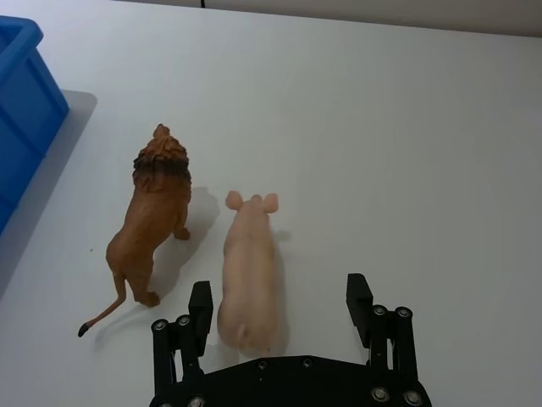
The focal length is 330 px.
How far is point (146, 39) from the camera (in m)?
0.355
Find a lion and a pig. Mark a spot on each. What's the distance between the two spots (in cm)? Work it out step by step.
Lion: pixel (154, 222), depth ≈ 18.6 cm
Pig: pixel (250, 270), depth ≈ 18.2 cm
Difference across the image ≈ 5.9 cm
Depth difference = 18.6 − 18.2 = 0.4 cm
Straight-line distance = √(difference across the image² + depth difference²) = √(5.9² + 0.4²) = 5.9 cm
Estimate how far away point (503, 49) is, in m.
0.351
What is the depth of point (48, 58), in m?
0.336
